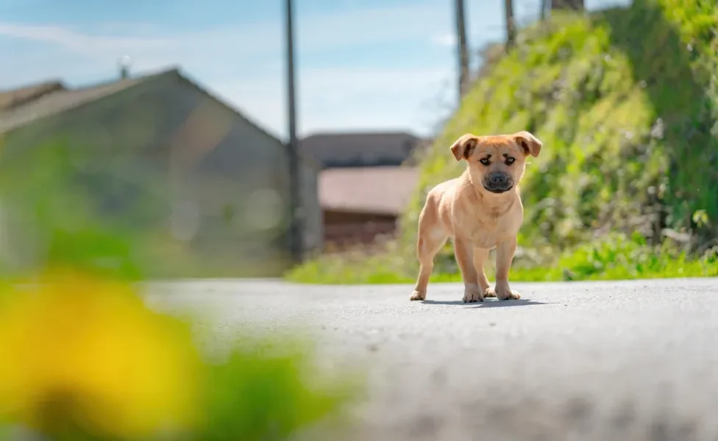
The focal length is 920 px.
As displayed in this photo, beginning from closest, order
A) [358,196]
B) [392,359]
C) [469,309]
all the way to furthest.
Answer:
[392,359] < [469,309] < [358,196]

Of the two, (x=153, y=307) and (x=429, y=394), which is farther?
(x=429, y=394)

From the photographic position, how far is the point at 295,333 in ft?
7.93

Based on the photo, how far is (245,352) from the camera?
2.30 metres

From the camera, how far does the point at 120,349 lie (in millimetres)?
1873

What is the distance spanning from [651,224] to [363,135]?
1379 inches

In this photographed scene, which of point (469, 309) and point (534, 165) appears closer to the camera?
point (469, 309)

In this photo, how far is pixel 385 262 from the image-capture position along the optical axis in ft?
50.1

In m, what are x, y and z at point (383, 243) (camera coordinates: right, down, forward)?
(0.49, 0.46, 18.39)

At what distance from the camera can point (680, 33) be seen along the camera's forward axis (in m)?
11.4

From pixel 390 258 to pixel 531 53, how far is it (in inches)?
159

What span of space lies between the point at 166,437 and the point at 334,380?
1.82 feet

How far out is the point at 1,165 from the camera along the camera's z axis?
1.56 metres

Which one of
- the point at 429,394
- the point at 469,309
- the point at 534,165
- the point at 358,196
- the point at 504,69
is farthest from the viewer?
the point at 358,196

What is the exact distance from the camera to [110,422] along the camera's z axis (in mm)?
1952

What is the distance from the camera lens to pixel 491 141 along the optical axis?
6.30 meters

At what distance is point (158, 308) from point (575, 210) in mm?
9987

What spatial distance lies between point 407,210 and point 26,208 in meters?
13.8

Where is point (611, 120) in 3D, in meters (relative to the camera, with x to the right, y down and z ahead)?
(3.19, -1.27, 11.60)

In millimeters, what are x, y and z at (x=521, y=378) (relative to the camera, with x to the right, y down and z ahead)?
(525, 514, 2980)

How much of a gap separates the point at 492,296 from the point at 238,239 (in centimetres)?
415

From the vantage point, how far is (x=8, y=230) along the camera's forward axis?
1.53 m
